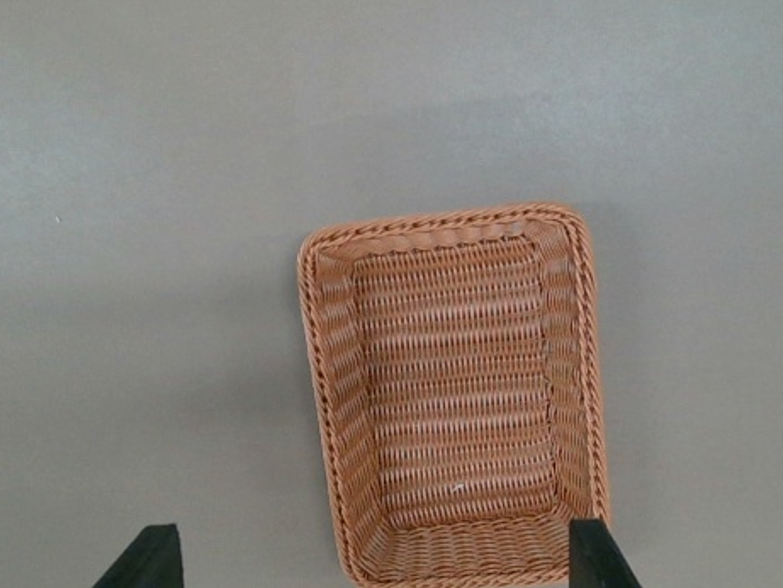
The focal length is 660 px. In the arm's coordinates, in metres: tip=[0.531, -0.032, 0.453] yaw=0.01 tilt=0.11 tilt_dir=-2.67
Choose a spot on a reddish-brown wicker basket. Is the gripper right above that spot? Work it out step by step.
Reddish-brown wicker basket: at (452, 323)
Spot straight below the gripper: (450, 278)
Offset right in the image: about 0.003 m
Offset up in the image: about -0.042 m
Image right, in the arm's axes = (cos(yaw), sin(yaw)) = (cos(0.01), sin(0.01)) = (1.000, 0.010)
Image up, in the arm's axes = (-sin(yaw), cos(yaw)) = (-0.010, 1.000)
Move = offset right * image right + offset up * image up = 0.003 * (1.000, 0.010) + (-0.042) * (-0.010, 1.000) = (0.003, -0.042) m
New position = tip + move = (0.531, -0.032) + (0.003, -0.042) = (0.534, -0.074) m
Distance to move = sqrt(0.003^2 + (-0.042)^2) = 0.042 m
Lined up (within 0.02 m)? 0.042 >= 0.02, so no
